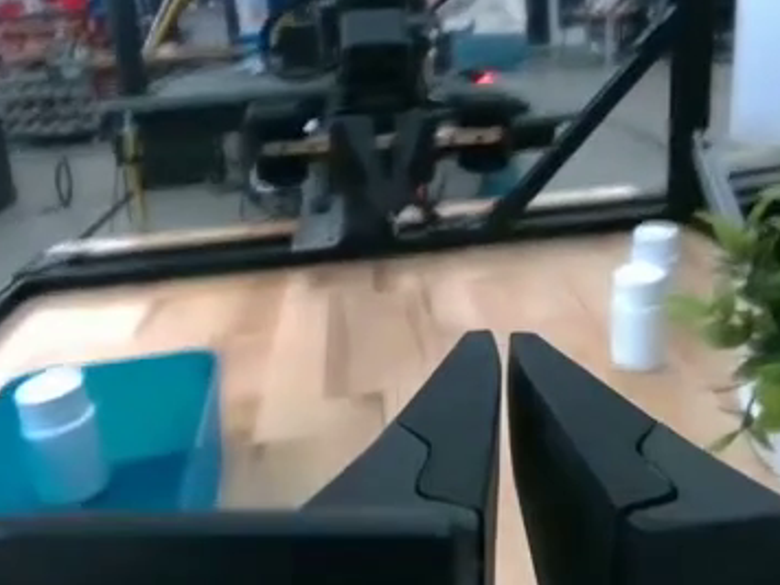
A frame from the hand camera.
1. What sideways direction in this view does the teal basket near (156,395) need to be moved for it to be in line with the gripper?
right
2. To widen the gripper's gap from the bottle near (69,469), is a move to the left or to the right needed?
right
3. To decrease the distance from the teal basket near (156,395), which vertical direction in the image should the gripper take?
down
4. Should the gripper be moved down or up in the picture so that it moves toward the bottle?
down
